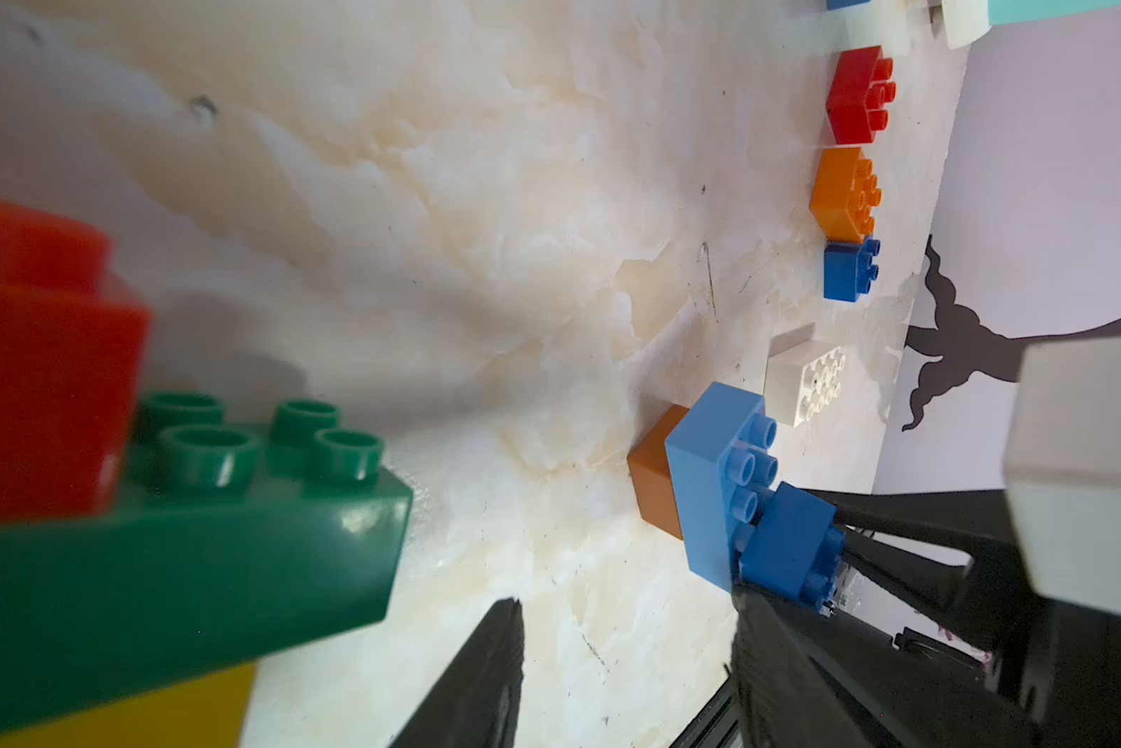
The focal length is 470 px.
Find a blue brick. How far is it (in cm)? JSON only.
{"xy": [725, 469], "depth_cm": 14.0}
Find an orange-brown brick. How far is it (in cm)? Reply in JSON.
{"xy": [847, 194], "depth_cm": 24.2}
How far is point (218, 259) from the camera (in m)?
0.069
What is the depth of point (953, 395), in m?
0.613
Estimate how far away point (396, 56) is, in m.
0.082
